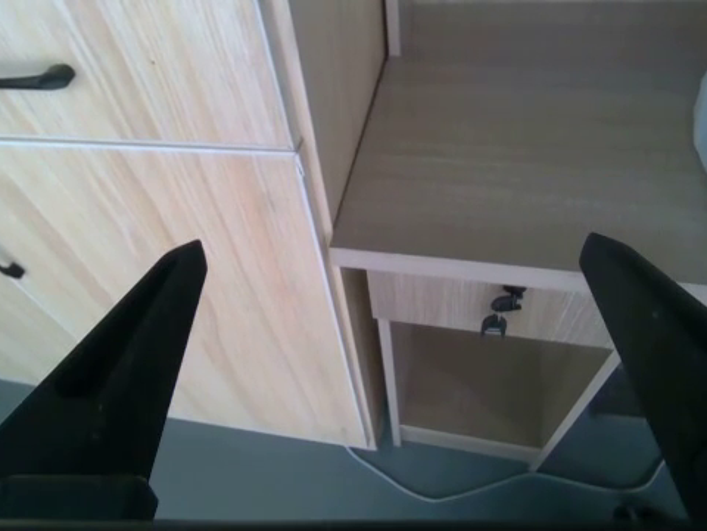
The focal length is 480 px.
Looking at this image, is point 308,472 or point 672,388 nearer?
point 672,388

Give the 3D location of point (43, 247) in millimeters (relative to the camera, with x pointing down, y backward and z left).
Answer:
(-21, -538, 352)

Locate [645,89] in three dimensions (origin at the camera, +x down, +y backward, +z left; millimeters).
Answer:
(-200, -554, -332)

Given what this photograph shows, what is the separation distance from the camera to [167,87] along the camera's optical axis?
0.340 metres

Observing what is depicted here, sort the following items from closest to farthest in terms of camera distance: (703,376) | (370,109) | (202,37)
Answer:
(703,376), (202,37), (370,109)

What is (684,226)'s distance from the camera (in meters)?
0.432

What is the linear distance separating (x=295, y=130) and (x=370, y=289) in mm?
207

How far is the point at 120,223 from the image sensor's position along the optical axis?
47.7 centimetres

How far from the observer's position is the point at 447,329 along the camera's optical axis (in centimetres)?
103.4

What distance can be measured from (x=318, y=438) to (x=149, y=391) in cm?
87.5

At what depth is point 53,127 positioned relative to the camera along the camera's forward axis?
0.390 meters

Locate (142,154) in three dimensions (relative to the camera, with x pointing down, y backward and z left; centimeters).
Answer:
(-9.1, -39.5, 17.4)

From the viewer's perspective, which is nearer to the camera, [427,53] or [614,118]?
[614,118]

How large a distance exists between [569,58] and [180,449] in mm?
1021

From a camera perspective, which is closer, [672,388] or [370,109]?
[672,388]

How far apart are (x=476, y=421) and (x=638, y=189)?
1.922 feet

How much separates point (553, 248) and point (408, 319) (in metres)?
0.179

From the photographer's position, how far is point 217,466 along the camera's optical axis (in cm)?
101.3

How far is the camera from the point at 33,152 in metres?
0.417

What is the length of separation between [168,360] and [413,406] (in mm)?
889

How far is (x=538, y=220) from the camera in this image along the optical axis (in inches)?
17.78

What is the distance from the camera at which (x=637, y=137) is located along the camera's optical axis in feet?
1.665

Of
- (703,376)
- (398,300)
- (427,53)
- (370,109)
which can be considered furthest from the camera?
(427,53)
